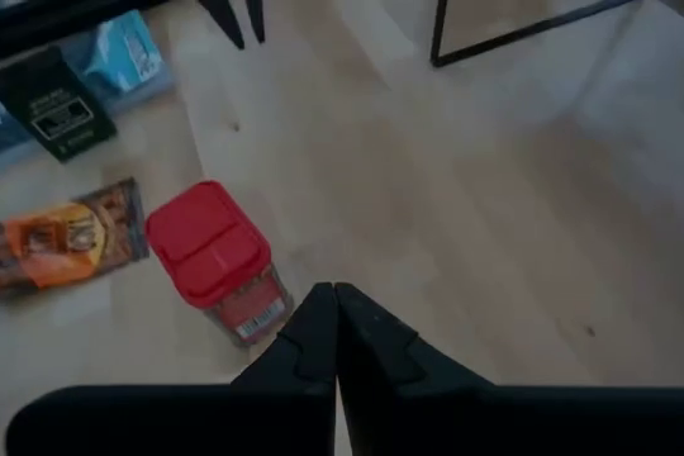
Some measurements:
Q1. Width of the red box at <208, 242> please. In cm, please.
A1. It's about 4.7 centimeters across.

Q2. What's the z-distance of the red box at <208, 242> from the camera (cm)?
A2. The red box at <208, 242> sits about 20.6 centimeters away.

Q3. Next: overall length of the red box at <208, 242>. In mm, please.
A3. It measures roughly 93 millimeters.

